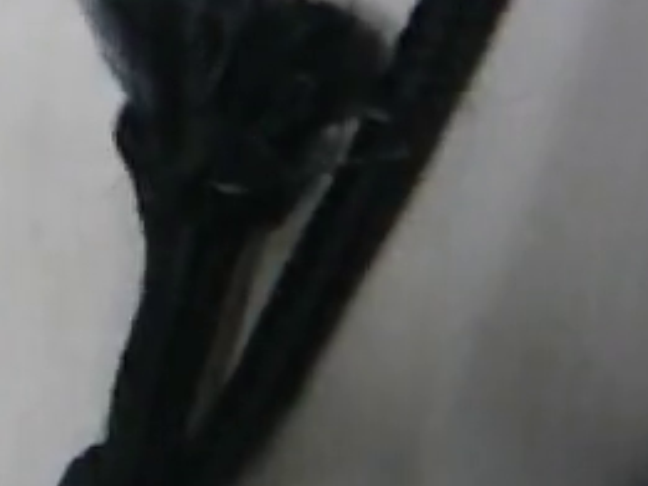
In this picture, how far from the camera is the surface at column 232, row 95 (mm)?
112 millimeters.

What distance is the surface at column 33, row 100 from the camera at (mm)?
128 millimeters.

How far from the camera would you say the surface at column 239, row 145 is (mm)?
113 millimeters.

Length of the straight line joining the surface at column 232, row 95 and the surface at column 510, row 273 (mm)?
32 millimeters.

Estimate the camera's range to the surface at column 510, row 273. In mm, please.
118 millimeters.

